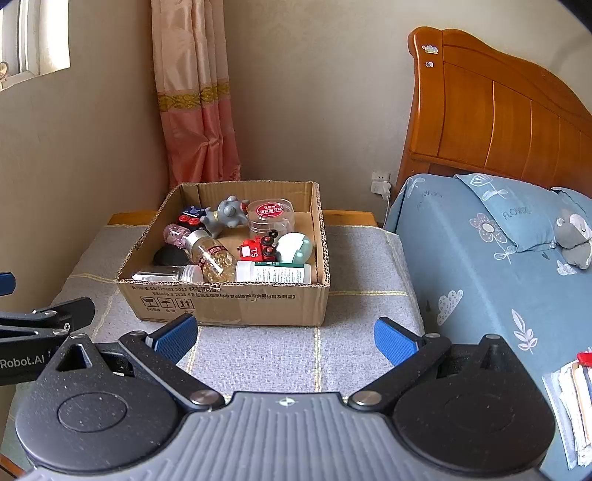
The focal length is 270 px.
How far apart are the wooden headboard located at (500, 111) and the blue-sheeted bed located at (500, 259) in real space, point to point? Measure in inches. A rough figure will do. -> 27
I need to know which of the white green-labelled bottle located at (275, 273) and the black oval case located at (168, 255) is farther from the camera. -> black oval case
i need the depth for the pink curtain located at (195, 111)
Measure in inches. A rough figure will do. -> 28
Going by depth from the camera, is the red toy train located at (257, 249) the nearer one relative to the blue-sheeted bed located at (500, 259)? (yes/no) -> Yes.
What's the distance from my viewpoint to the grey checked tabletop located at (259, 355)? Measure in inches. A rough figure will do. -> 12
